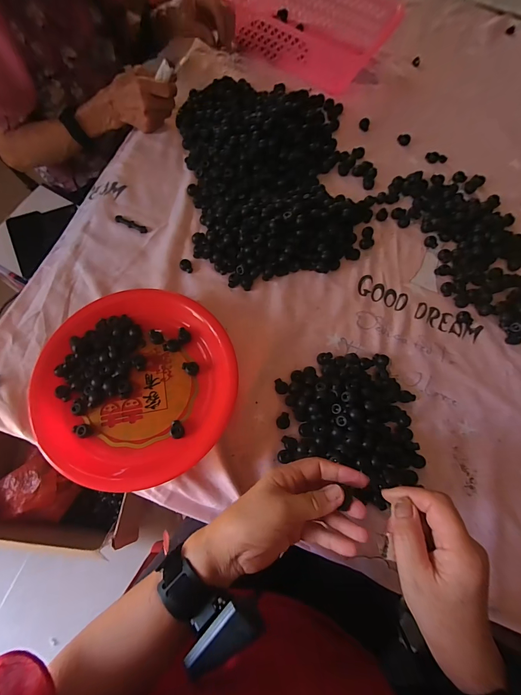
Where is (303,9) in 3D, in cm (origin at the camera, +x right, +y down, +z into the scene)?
(8.0, -68.5, 70.5)

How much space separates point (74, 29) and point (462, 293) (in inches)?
31.47

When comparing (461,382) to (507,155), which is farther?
(507,155)

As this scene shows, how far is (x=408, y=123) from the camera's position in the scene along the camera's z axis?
65.5 cm

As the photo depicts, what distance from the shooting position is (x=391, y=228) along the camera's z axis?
1.848 ft

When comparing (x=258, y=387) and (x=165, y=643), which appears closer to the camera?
(x=165, y=643)

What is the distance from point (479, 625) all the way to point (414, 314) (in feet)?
1.247

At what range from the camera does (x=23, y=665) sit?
21.4cm

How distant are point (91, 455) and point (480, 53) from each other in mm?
1047

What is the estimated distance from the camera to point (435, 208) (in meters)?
0.571

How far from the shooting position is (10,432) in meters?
0.375

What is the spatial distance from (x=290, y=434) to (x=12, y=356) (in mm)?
393

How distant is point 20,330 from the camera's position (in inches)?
16.13

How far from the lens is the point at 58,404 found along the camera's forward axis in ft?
1.211

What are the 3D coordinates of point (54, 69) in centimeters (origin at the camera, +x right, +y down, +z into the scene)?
(-37.3, -49.5, 56.3)

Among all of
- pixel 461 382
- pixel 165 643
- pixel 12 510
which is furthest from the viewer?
pixel 12 510

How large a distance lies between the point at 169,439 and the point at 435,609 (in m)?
0.290

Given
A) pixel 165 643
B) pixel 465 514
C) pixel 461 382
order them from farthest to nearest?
pixel 461 382 → pixel 465 514 → pixel 165 643

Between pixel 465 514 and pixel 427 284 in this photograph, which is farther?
pixel 427 284

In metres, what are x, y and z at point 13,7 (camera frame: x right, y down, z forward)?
(-0.383, -0.518, 0.482)

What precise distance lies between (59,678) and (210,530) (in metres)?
0.161

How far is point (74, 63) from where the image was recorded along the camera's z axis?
58.4 cm

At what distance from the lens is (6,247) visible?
23.79 inches
